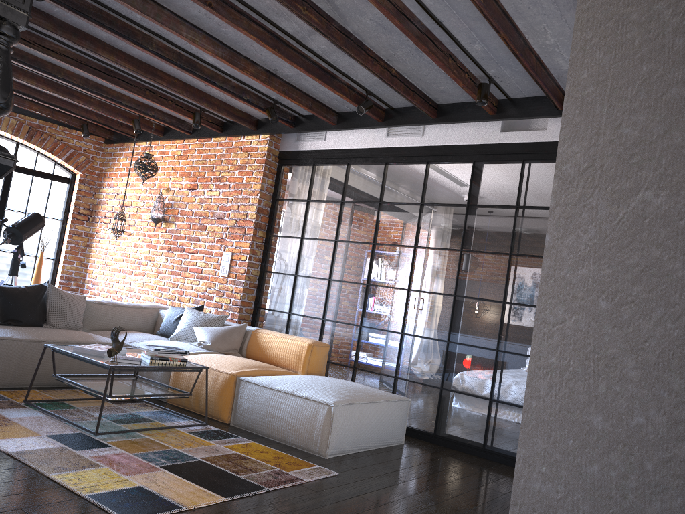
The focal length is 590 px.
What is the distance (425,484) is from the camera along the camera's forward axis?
11.5ft

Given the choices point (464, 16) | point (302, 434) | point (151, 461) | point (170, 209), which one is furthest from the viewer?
point (170, 209)

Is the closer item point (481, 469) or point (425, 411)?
point (481, 469)

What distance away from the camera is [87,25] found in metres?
4.42

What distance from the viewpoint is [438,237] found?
16.4ft

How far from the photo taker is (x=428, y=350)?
4882 mm

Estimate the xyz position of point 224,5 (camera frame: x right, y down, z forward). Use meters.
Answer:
(-0.73, -1.57, 3.66)

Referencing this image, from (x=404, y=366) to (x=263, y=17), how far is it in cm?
290

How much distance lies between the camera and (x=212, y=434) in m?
3.85

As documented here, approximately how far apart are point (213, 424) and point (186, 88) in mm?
3002

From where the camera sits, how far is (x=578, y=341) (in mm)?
608

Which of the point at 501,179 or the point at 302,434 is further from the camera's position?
the point at 501,179

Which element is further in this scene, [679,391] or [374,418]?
[374,418]

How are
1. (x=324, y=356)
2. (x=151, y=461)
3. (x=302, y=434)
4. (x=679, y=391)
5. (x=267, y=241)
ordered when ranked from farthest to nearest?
(x=267, y=241) > (x=324, y=356) > (x=302, y=434) > (x=151, y=461) > (x=679, y=391)

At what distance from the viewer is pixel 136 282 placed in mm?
6969

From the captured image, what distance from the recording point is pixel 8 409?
12.0 feet

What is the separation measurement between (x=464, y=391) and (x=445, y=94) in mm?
2332

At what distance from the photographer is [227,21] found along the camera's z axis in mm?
3711

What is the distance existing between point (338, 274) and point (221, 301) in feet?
4.48

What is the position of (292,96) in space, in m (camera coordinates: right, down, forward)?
(-0.42, -1.38, 4.98)

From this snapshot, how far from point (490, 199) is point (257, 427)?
99.0 inches

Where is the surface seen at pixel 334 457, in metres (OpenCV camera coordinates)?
(-0.05, 1.26, 3.80)

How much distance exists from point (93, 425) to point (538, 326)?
3.56m
